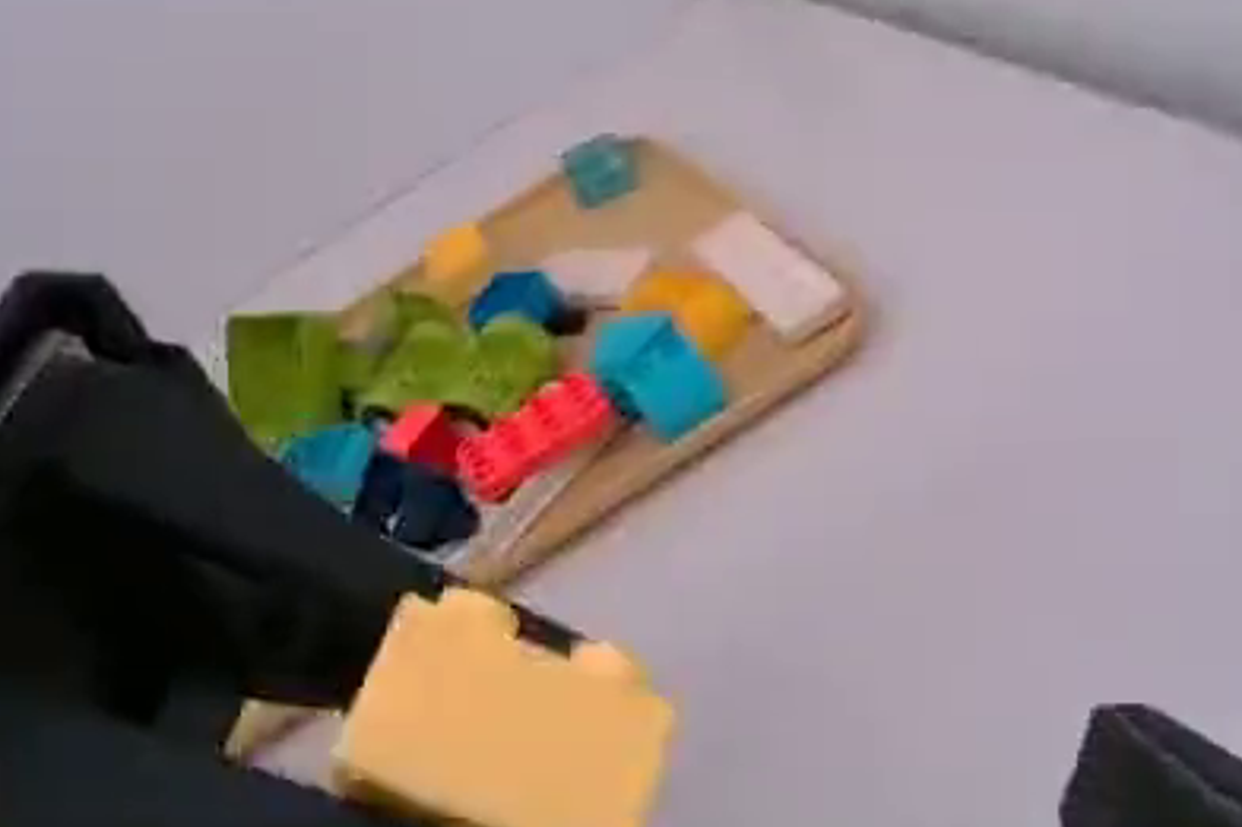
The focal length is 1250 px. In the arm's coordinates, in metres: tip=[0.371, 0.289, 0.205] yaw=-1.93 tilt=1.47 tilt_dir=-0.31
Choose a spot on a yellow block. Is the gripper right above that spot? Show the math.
Yellow block: at (505, 736)
Going straight down, the gripper lands: below the image
Gap right in the image ≈ -0.014 m
Gap up in the image ≈ 0.025 m
Image right, in the arm's axes = (cos(yaw), sin(yaw)) = (cos(-1.93), sin(-1.93)) = (-0.352, -0.936)
Image up, in the arm's axes = (-sin(yaw), cos(yaw)) = (0.936, -0.352)
Move = gap right · image right + gap up · image up = -0.014 · (-0.352, -0.936) + 0.025 · (0.936, -0.352) = (0.028, 0.004) m
Target = tip + move = (0.371, 0.289) + (0.028, 0.004) = (0.399, 0.293) m
Distance to move = √(0.028² + 0.004²) = 0.028 m
Lined up (within 0.02 m)? 0.028 ≥ 0.02, so no
